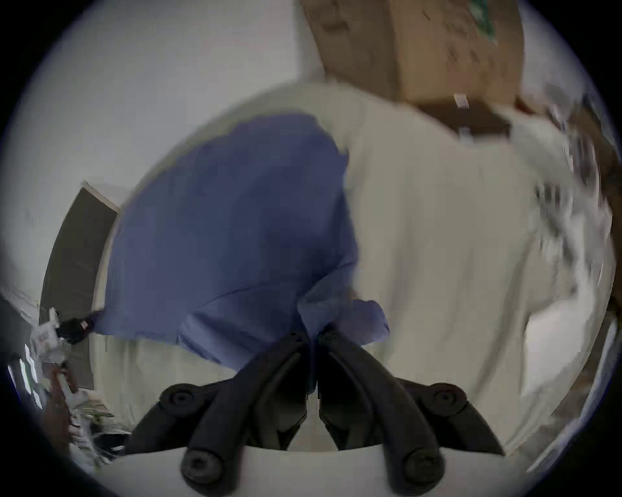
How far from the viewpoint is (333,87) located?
0.949 feet

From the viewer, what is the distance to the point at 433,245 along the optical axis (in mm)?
122

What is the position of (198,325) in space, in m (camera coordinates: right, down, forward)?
(-0.118, 0.080, 0.158)

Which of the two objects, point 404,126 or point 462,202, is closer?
point 462,202

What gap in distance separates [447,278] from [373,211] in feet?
0.266

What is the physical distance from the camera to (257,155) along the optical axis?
0.201m

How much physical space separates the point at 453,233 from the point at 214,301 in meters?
0.225

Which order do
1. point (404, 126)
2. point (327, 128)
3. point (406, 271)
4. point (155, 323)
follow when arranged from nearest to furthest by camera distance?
point (406, 271), point (155, 323), point (404, 126), point (327, 128)

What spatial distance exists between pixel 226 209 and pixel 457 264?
0.227 metres

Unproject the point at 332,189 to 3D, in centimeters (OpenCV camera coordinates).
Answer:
(2.1, -5.8, 17.3)

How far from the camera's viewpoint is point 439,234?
124mm

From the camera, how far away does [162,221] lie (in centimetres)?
20.0

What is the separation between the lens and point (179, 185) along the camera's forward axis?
213mm

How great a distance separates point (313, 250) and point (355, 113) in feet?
0.741

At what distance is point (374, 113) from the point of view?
21.2cm

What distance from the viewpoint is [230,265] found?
0.170 meters

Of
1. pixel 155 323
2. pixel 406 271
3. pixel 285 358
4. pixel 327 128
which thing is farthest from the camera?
pixel 327 128

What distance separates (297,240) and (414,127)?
21.0 centimetres

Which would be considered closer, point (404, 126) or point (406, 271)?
point (406, 271)

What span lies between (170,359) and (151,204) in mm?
225

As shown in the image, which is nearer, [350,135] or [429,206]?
[429,206]

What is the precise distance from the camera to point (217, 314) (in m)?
0.157

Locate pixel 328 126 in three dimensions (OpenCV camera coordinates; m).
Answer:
(0.025, -0.173, 0.221)
